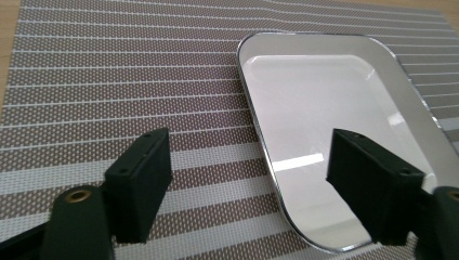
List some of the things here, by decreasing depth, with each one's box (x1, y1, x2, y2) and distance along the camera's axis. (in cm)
- white rectangular tray: [238, 34, 459, 251]; 18.6 cm
- brown striped placemat: [0, 0, 459, 259]; 14.6 cm

